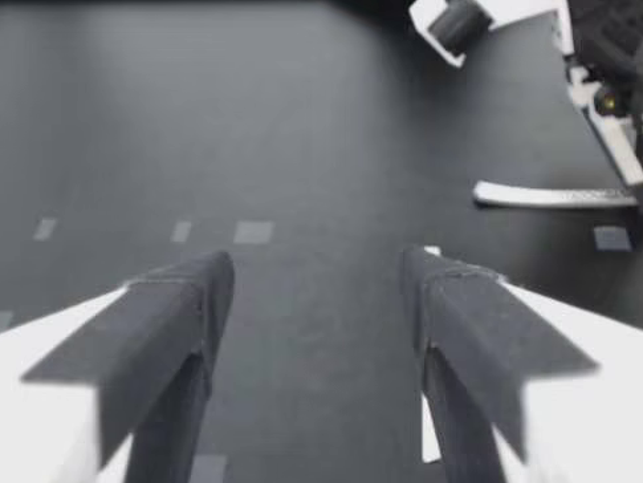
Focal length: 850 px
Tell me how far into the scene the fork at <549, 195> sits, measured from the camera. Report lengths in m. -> 0.519 m
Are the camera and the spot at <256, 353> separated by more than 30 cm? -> yes
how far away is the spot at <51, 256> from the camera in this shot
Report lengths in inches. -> 20.5 in
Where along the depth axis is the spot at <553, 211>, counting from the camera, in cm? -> 51.5 cm
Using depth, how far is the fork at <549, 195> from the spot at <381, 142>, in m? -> 0.122 m
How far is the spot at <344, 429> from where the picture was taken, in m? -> 0.417 m
